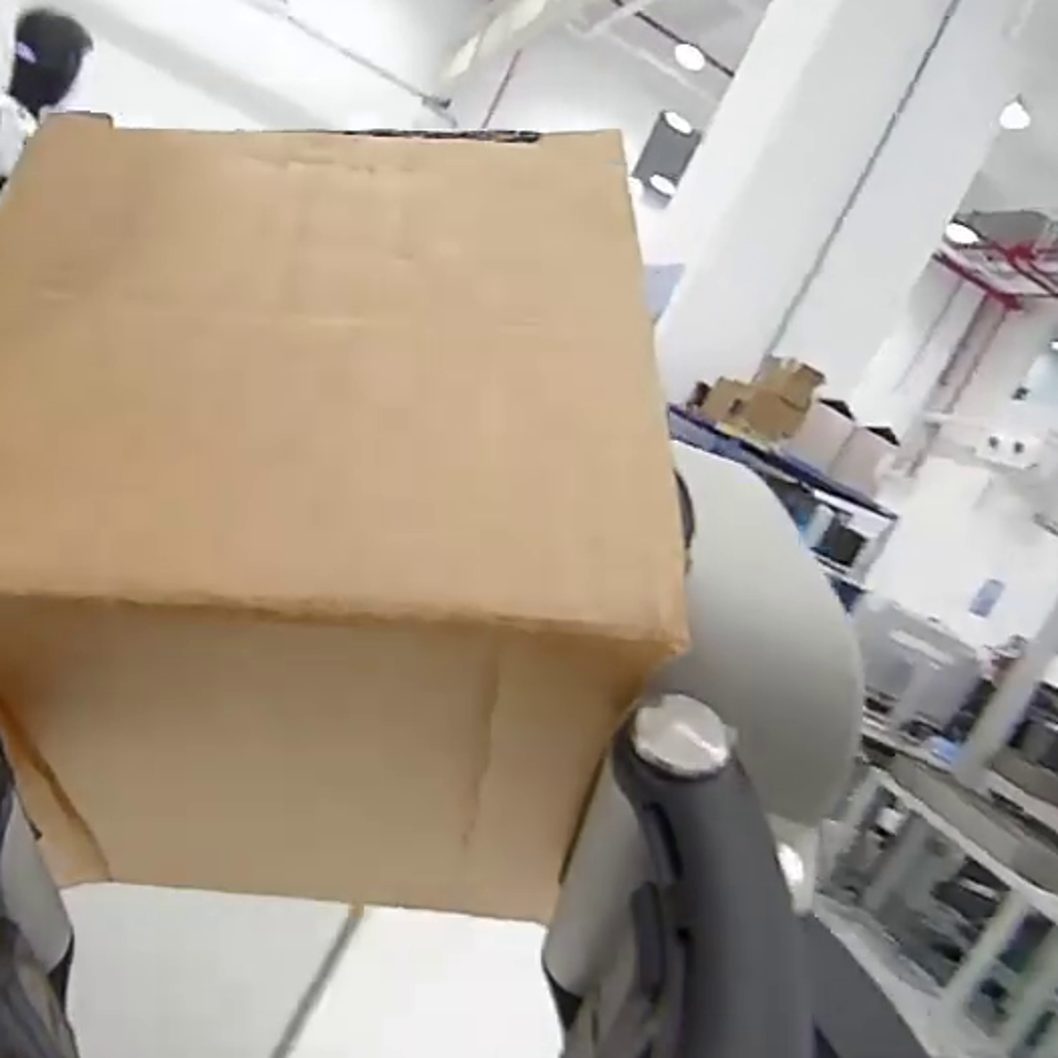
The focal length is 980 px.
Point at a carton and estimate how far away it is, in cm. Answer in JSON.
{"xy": [270, 447], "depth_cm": 9.3}
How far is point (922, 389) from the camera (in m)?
6.86
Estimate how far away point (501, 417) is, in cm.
9.5
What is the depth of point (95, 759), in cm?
10.5
